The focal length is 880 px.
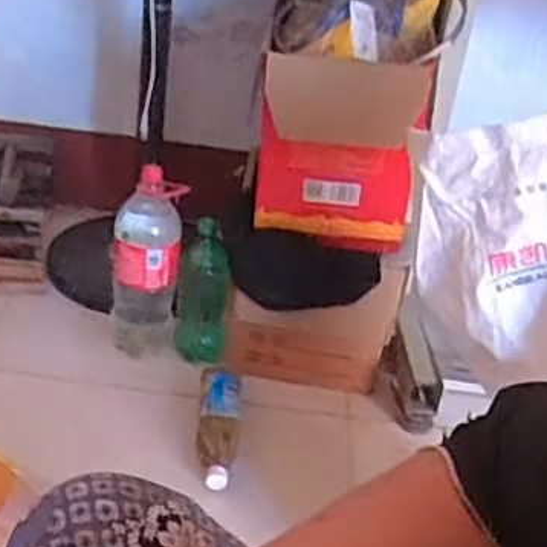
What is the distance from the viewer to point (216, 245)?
1401mm

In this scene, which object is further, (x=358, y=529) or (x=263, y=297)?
(x=263, y=297)

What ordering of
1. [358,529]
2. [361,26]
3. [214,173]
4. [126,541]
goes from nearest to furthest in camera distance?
[358,529] < [126,541] < [361,26] < [214,173]

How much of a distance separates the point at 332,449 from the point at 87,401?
394 mm

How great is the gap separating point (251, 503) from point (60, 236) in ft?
2.288

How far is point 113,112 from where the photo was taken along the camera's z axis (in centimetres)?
181.9

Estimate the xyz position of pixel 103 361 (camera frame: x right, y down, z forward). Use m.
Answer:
(-0.283, 0.146, 1.444)

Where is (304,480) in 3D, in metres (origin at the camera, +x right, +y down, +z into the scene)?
(0.048, 0.323, 1.376)

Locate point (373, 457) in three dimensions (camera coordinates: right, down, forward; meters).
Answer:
(0.156, 0.289, 1.393)

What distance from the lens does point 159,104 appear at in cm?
161.9

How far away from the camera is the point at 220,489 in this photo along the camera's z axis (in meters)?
1.199

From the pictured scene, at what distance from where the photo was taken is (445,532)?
0.346m

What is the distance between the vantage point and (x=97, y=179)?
1.995m

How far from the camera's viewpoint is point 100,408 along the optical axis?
4.428 ft

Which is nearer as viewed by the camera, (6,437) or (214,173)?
(6,437)

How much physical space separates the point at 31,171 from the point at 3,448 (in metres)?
0.693

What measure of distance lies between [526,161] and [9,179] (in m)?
1.155

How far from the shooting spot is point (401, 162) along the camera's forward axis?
1267mm

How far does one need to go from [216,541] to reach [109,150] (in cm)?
150.8

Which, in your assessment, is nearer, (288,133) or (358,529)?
(358,529)

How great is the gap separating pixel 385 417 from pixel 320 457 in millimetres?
121

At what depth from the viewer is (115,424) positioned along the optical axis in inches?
52.04

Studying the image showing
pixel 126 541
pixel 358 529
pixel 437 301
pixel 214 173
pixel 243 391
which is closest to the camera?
pixel 358 529
